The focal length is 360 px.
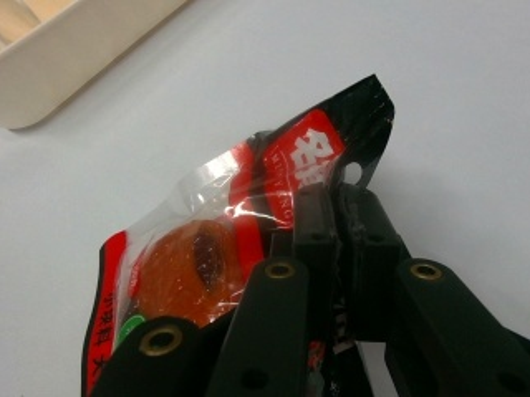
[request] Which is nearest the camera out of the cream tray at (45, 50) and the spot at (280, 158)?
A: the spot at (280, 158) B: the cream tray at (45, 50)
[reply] A
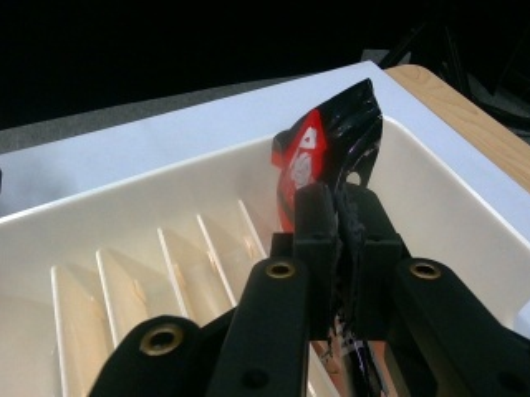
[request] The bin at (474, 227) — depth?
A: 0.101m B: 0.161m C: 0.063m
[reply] B
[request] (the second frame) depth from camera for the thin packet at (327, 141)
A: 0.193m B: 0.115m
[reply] B
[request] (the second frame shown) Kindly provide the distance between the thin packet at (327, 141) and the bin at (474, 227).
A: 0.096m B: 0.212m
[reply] A
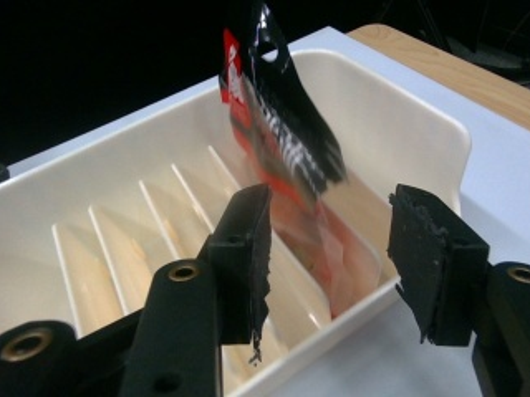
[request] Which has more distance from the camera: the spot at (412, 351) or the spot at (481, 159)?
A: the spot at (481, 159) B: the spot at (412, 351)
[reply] A
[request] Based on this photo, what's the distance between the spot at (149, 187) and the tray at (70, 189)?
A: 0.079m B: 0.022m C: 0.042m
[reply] C
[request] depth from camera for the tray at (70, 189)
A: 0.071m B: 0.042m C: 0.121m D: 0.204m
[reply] D
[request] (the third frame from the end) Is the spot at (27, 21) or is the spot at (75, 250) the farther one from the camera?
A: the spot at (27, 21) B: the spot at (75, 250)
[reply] A
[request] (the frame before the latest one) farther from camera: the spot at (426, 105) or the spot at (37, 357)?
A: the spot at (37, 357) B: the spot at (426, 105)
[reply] B
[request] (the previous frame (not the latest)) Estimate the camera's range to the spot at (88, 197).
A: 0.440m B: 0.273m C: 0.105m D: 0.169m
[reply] D
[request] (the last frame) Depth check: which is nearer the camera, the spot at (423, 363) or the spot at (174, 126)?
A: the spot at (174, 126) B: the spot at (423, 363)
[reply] B
